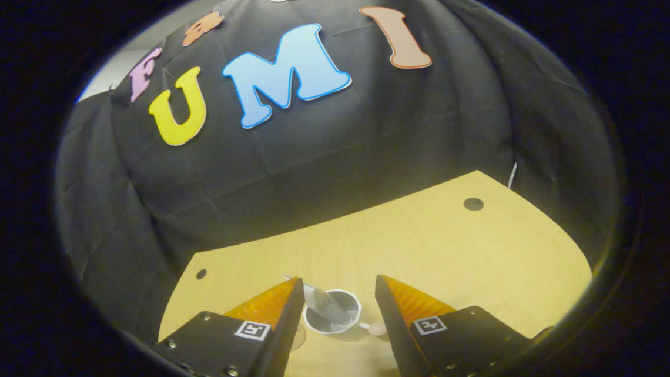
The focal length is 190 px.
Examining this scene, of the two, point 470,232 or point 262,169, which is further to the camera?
point 262,169

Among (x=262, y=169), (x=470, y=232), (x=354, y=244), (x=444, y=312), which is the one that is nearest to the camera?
(x=444, y=312)

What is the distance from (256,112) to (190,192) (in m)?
0.43

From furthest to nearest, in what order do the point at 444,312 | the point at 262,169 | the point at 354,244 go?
the point at 262,169, the point at 354,244, the point at 444,312

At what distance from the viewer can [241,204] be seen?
59.2 centimetres

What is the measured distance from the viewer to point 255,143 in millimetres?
508

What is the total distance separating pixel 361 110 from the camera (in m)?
0.47

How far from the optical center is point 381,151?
52.9cm

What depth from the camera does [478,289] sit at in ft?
0.69

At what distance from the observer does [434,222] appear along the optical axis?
407 mm

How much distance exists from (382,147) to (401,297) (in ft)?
1.60

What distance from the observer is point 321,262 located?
0.42 meters

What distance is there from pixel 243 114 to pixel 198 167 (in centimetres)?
26.6

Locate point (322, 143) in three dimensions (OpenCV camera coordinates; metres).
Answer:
(-0.033, -0.142, 0.512)

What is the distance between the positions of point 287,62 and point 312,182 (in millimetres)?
417

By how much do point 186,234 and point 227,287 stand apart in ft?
1.48

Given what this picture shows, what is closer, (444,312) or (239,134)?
(444,312)

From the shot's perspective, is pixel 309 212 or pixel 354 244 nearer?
pixel 354 244

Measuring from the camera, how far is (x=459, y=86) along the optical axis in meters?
0.45

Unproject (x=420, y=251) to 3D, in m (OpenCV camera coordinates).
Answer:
(0.181, 0.148, 0.348)

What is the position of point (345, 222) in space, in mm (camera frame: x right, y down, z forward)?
(30, 110, 539)

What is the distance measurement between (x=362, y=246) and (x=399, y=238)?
0.293ft

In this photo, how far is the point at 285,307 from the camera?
0.09 metres
